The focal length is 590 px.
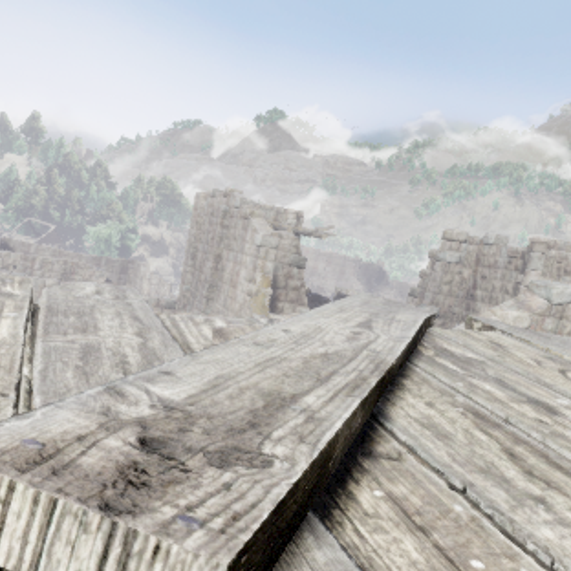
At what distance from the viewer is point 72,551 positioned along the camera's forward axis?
0.85 m

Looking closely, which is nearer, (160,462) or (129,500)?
(129,500)

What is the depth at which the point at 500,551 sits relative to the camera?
147 centimetres

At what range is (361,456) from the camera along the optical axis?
6.08 ft

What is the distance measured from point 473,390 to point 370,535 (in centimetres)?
142

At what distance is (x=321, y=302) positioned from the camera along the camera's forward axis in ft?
113

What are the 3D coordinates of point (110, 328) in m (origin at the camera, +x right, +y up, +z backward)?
(-0.77, -0.19, -2.53)

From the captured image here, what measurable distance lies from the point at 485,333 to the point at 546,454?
1.89 metres

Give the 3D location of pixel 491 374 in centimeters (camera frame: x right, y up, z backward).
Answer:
(103, -45, -302)

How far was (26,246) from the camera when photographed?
4045cm

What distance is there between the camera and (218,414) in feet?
4.41

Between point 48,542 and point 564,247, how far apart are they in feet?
74.4

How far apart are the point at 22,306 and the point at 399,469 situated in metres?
1.88

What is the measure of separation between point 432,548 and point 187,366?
79cm

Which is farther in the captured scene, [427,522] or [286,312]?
[286,312]

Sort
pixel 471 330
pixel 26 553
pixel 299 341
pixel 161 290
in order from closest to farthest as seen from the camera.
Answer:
pixel 26 553 < pixel 299 341 < pixel 471 330 < pixel 161 290

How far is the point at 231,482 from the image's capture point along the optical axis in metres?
1.02

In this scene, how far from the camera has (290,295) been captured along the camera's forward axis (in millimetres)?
22647

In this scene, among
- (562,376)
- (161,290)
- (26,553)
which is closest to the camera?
(26,553)

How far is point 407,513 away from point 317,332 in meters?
1.11

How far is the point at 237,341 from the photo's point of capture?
2.14 m

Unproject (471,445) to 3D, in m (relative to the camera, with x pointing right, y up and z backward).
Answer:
(0.64, -0.56, -2.09)

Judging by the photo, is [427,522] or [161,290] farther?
[161,290]
